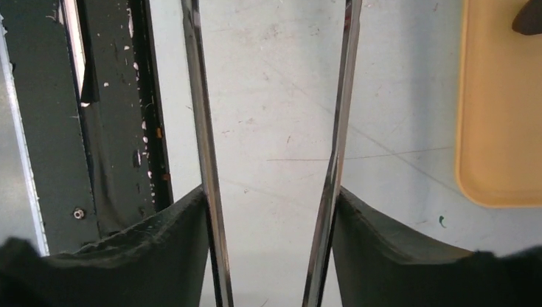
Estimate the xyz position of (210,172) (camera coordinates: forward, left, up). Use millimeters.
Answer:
(300, 57, -18)

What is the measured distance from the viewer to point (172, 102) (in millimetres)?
290

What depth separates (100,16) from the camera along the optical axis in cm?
27.8

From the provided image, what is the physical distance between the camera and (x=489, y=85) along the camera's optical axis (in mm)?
267

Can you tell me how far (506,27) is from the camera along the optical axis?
0.26m

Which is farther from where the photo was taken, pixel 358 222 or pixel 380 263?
pixel 358 222

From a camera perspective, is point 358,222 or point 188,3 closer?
point 358,222

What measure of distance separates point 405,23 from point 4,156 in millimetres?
392

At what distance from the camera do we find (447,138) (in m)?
0.28

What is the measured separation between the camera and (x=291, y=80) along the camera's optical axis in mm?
280

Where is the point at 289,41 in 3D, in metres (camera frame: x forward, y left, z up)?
(0.274, -0.016, 0.097)

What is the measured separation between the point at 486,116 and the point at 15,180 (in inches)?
17.47

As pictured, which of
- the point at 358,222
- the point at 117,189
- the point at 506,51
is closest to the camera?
the point at 358,222

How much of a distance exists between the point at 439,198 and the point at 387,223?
0.23 m

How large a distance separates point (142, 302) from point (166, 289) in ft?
0.05

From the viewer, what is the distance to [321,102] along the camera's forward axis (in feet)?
0.92

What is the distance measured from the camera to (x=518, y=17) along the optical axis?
0.24 metres

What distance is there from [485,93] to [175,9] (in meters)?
0.28

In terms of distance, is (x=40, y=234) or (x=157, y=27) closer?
(x=157, y=27)

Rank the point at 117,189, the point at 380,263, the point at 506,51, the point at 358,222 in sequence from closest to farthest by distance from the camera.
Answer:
the point at 380,263 < the point at 358,222 < the point at 506,51 < the point at 117,189

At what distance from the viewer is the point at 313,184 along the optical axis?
29.5 centimetres

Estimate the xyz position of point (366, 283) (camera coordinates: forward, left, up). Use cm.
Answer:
(7.9, -2.4, -3.2)

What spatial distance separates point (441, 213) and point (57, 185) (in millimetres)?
365
